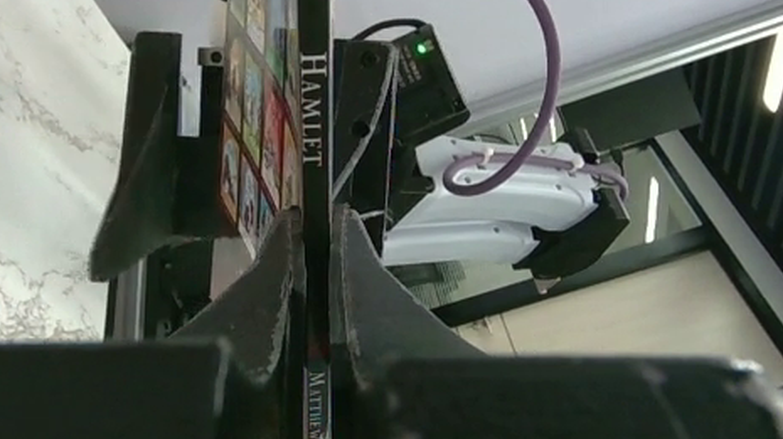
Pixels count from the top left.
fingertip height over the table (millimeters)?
218 millimetres
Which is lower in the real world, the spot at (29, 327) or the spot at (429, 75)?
The spot at (29, 327)
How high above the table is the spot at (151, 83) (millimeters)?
138 millimetres
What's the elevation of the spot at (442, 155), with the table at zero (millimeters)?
258 millimetres
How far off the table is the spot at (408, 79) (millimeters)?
251 millimetres
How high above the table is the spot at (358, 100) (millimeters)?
226 millimetres
